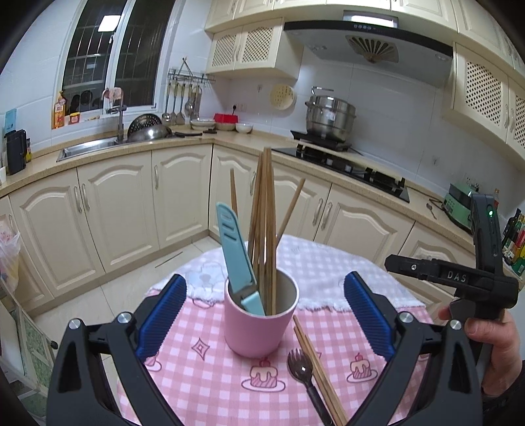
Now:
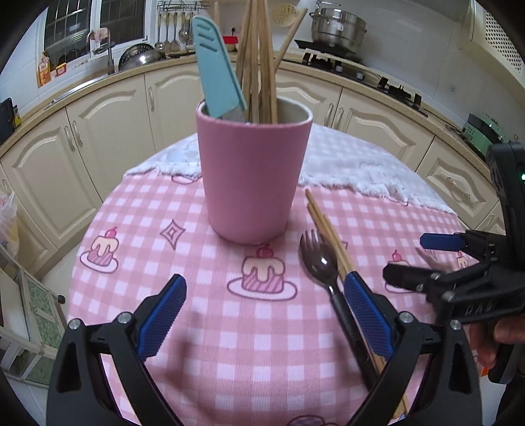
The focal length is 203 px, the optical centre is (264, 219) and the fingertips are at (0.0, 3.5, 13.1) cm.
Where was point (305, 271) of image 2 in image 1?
[291, 374]
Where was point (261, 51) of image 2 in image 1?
[267, 234]
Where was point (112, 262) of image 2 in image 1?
[156, 364]
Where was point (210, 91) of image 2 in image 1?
[231, 271]
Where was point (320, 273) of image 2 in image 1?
[300, 376]
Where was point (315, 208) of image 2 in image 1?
[300, 330]
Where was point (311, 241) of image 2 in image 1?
[295, 356]
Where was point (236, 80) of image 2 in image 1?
[249, 263]
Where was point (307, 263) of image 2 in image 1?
[292, 370]
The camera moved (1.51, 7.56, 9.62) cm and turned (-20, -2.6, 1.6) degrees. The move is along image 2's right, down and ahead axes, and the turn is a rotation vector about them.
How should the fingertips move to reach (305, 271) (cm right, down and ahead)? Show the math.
In image 1: (291, 374)
Lens distortion: too large to triangulate
Depth ≈ 16.7 cm
Right of the camera ≈ 3.5 cm
Down from the camera ≈ 4.4 cm
From the fingertips = (right, down, depth) - fingertips = (3.5, 4.4, 16.7) - (0.0, 3.5, 13.1) = (3.5, 0.9, 3.6) cm
If I closed now, would that point be between the fingertips? no
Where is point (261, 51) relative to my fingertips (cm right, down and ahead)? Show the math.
In image 1: (267, 234)
Lens distortion: too large to triangulate
Depth ≈ 12.3 cm
Right of the camera ≈ -0.3 cm
Down from the camera ≈ -13.7 cm
From the fingertips = (right, down, depth) - fingertips = (-0.3, -13.7, 12.3) - (0.0, 3.5, 13.1) = (-0.3, -17.2, -0.8) cm
If I closed now, would that point be between the fingertips? no
